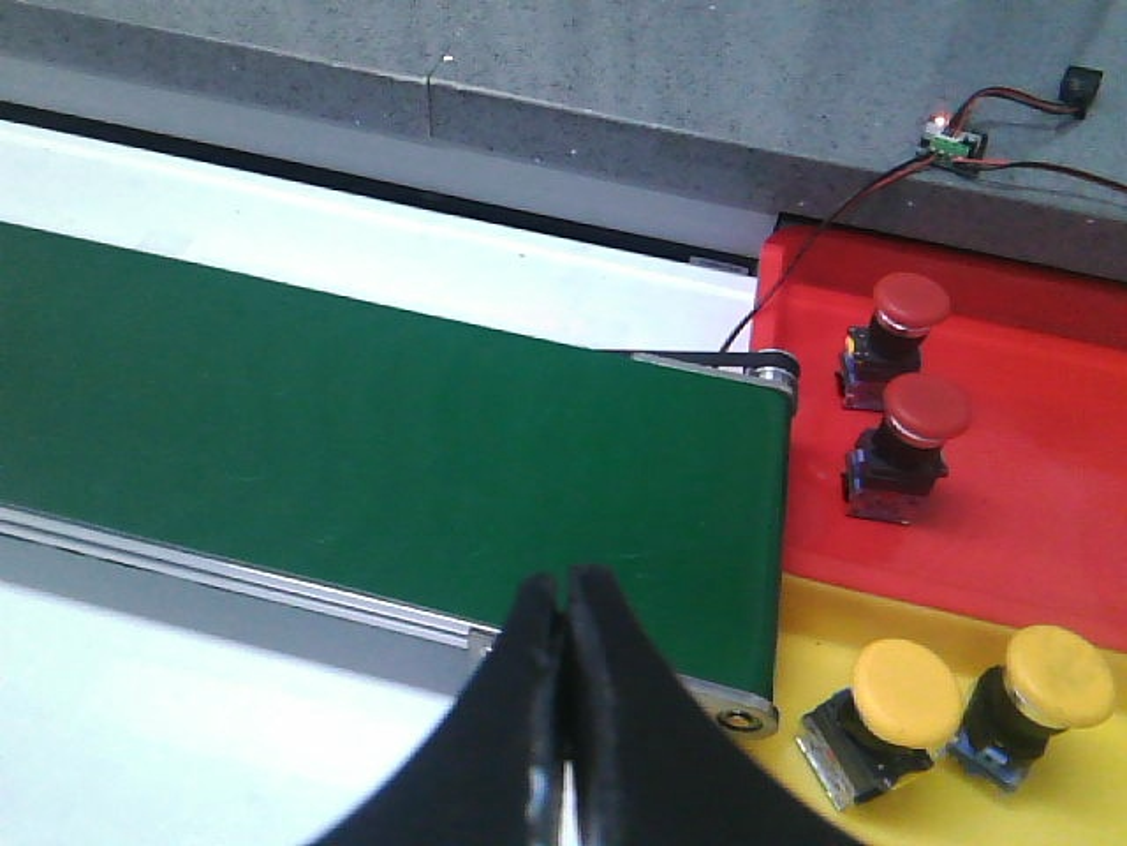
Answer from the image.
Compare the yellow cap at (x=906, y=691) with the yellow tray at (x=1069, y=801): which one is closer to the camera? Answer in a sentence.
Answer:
Of the yellow cap at (x=906, y=691) and the yellow tray at (x=1069, y=801), the camera is closer to the yellow cap.
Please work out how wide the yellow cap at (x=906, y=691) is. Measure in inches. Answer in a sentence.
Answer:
The width of the yellow cap at (x=906, y=691) is 1.4 in.
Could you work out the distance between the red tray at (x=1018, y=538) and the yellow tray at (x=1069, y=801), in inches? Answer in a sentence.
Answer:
Taking depth into account, the red tray at (x=1018, y=538) and the yellow tray at (x=1069, y=801) are 4.9 in apart.
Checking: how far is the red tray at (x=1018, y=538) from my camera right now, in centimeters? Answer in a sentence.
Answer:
Seen from the camera, the red tray at (x=1018, y=538) lies at a depth of 43.3 cm.
